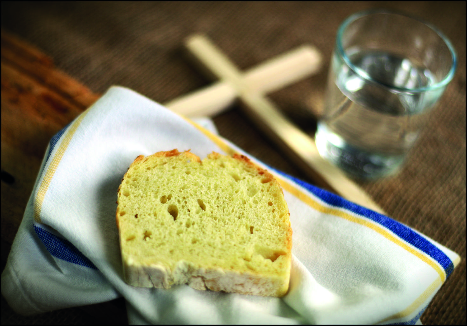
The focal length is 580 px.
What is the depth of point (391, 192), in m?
0.401
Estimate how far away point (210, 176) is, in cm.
32.8
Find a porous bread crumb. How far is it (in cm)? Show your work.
Location: (204, 225)
Opposite edges: (117, 201), (290, 247)
Apparent size = √((290 − 117)² + (247 − 201)²) = 179 px
Real size ≈ 9.5 cm
Distance = focal length × real size ÷ apparent size = 580 × 9.5 ÷ 179 = 30.8 cm
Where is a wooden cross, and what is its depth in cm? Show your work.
Location: (275, 123)
Opposite edges: (187, 40), (382, 212)
Apparent size = √((382 − 187)² + (212 − 40)²) = 260 px
Real size ≈ 18.9 cm
Distance = focal length × real size ÷ apparent size = 580 × 18.9 ÷ 260 = 42.2 cm
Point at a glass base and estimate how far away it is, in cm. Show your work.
Location: (355, 157)
Opposite edges: (314, 140), (396, 173)
Apparent size = √((396 − 314)² + (173 − 140)²) = 88 px
Real size ≈ 6.2 cm
Distance = focal length × real size ÷ apparent size = 580 × 6.2 ÷ 88 = 40.9 cm
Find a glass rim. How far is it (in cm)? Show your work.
Location: (396, 13)
Opposite edges: (337, 32), (455, 69)
Apparent size = √((455 − 337)² + (69 − 32)²) = 124 px
Real size ≈ 8.0 cm
Distance = focal length × real size ÷ apparent size = 580 × 8.0 ÷ 124 = 37.4 cm
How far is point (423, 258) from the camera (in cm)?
31.6
